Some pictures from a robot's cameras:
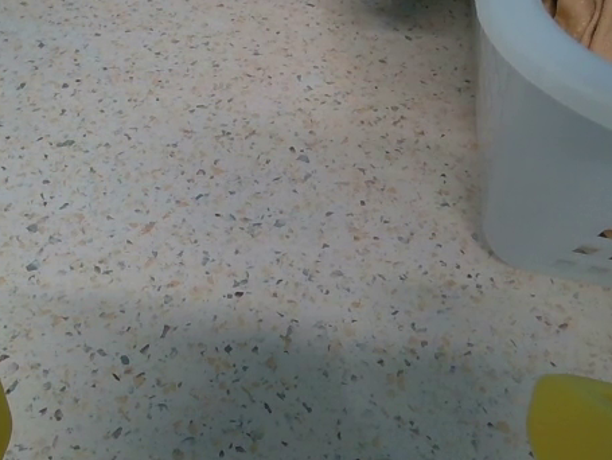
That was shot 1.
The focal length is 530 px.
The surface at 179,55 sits twenty-five centimetres from the camera.
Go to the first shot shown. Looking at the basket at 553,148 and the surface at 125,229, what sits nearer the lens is the basket at 553,148.
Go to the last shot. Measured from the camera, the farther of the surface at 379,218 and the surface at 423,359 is the surface at 379,218.
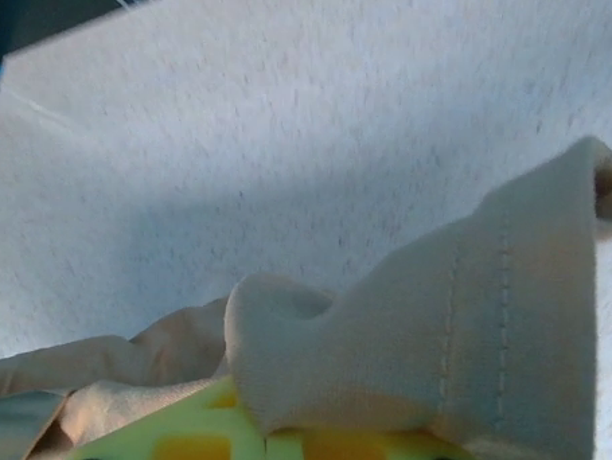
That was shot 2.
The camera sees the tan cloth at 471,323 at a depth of seven centimetres.
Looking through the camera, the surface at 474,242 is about eight centimetres away.
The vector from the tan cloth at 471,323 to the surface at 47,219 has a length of sixty centimetres.
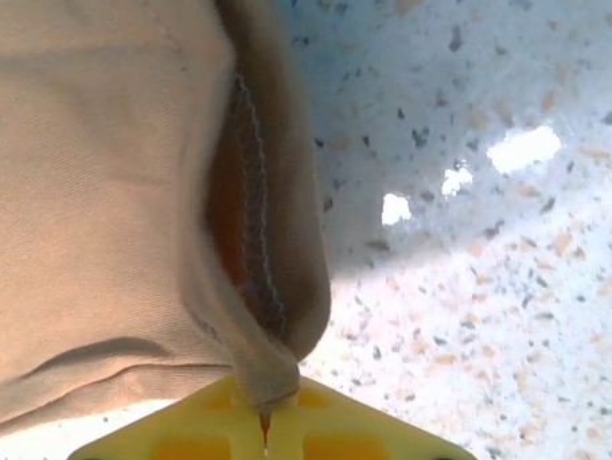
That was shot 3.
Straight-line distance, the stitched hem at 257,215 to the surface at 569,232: six centimetres.
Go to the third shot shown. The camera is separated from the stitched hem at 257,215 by ten centimetres.
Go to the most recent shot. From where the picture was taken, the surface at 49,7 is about eight centimetres away.
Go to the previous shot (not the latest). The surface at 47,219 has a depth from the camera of fifty-eight centimetres.
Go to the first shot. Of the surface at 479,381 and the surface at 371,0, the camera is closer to the surface at 479,381.
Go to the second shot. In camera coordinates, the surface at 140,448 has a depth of seven centimetres.
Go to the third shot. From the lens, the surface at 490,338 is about eleven centimetres away.
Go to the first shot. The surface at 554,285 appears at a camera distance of twenty centimetres.
